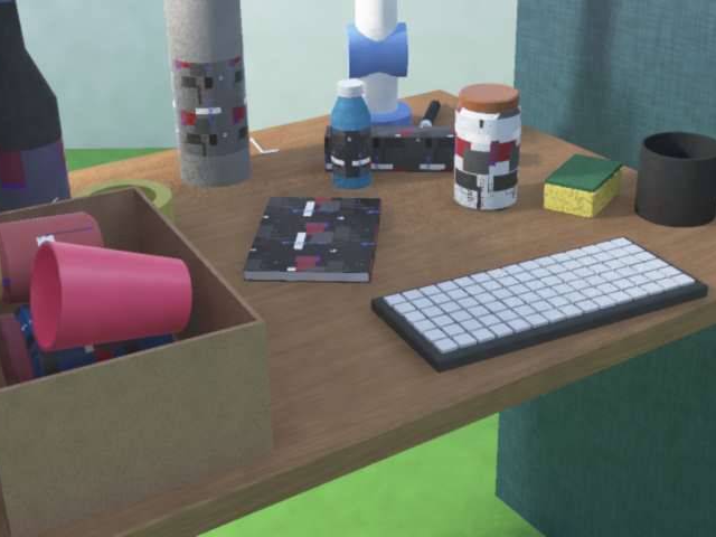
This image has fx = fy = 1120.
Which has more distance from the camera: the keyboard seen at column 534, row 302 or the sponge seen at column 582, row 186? the sponge
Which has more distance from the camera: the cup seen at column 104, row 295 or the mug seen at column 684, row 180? the mug
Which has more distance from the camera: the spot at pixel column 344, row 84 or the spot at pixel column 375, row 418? the spot at pixel column 344, row 84
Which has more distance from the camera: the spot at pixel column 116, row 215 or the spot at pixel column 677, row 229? the spot at pixel column 677, row 229
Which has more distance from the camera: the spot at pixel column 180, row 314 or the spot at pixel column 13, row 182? the spot at pixel column 13, row 182
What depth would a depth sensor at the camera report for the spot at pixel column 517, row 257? 117.0 centimetres
